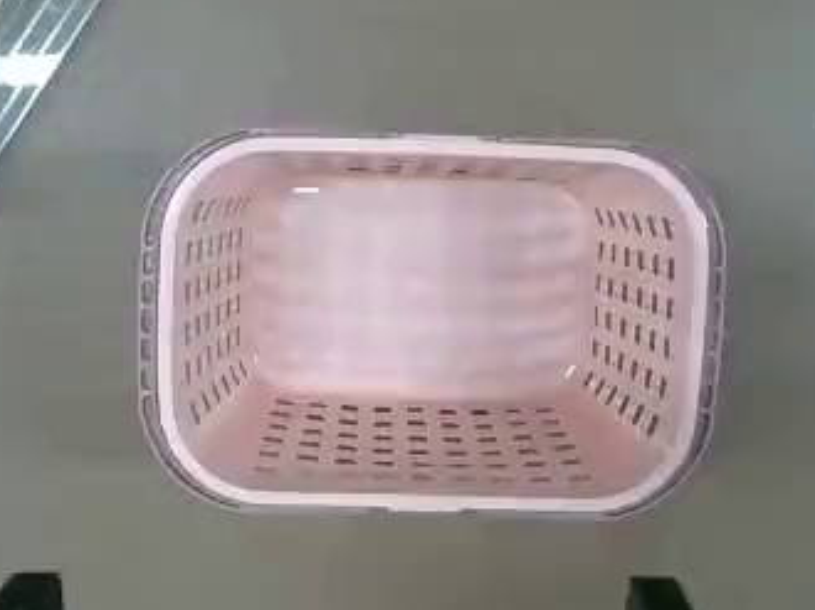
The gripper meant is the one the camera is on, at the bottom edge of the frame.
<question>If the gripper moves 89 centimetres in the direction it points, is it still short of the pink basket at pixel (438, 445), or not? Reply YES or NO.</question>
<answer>NO</answer>
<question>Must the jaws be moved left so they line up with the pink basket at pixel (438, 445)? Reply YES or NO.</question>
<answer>NO</answer>
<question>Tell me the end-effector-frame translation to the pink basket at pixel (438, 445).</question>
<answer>right by 2.4 centimetres, down by 10.7 centimetres and forward by 42.9 centimetres</answer>
